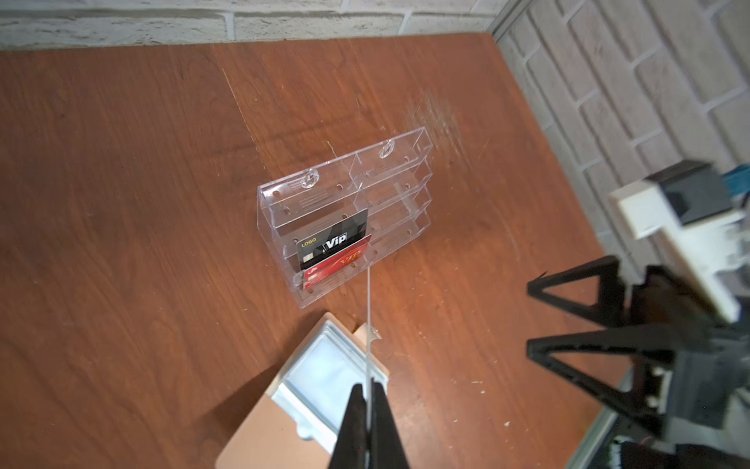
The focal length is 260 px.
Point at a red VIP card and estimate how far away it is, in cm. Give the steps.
Position in the image: (329, 266)
Edge pixels: (303, 281), (368, 242)
Size in pixels = sqrt((368 - 303)**2 + (281 - 242)**2) = 76 px
Actual size ~ 8.4 cm
Depth = focal length * actual size / size in pixels = 260 * 8.4 / 76 = 28.7 cm
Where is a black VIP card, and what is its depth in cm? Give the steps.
Position in the image: (334, 238)
Edge pixels: (298, 257), (366, 222)
Size in pixels = sqrt((366 - 298)**2 + (257 - 222)**2) = 76 px
Actual size ~ 8.0 cm
Depth = focal length * actual size / size in pixels = 260 * 8.0 / 76 = 27.4 cm
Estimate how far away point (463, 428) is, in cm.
34.1
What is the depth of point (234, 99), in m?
0.332
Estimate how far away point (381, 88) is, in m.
0.431
